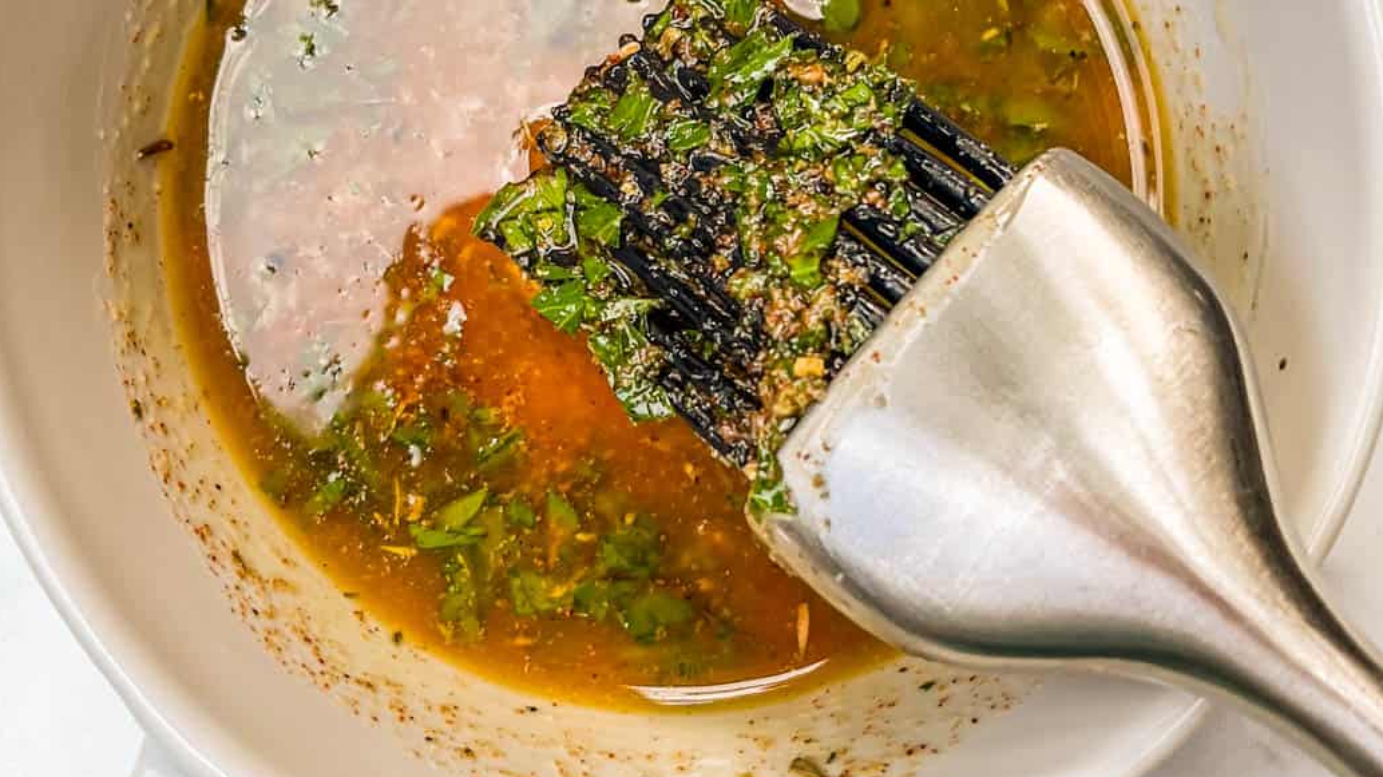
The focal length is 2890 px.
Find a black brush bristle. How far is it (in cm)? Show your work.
Pixel: (734, 211)
Endpoints: (551, 317), (922, 100)
Span in the image = sqrt((922 - 551)**2 + (317 - 100)**2) = 430 px
Actual span ~ 4.3 cm
Distance = focal length * actual span / span in the image = 2890 * 4.3 / 430 = 28.9 cm
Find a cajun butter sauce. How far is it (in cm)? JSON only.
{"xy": [431, 122], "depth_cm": 31.6}
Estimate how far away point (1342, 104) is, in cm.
26.2
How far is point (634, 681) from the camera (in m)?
0.31
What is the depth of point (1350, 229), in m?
0.26
